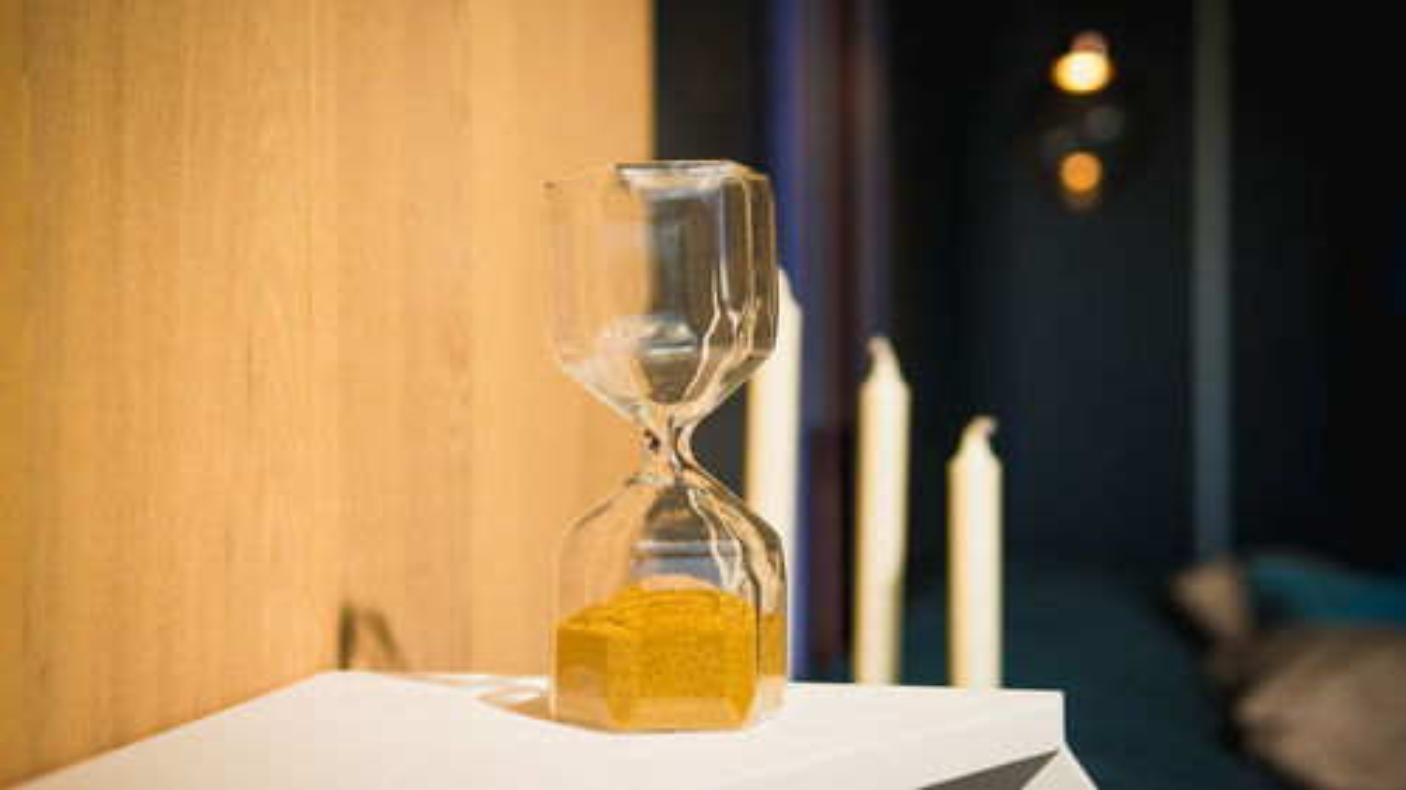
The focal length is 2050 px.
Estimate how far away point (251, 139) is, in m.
0.652
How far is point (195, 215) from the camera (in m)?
0.623
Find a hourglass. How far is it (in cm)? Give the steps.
Pixel: (670, 518)
Edges: (659, 164), (670, 726)
Apparent size = √((670 - 659)² + (726 - 164)²) = 562 px
Real size ≈ 17.1 cm
Distance = focal length × real size / apparent size = 2050 × 17.1 / 562 = 62.4 cm
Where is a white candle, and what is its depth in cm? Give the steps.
Pixel: (780, 439)
Edges: (783, 274), (788, 664)
Apparent size = √((788 - 783)² + (664 - 274)²) = 390 px
Real size ≈ 14.0 cm
Distance = focal length × real size / apparent size = 2050 × 14.0 / 390 = 73.6 cm
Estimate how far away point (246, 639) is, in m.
0.653
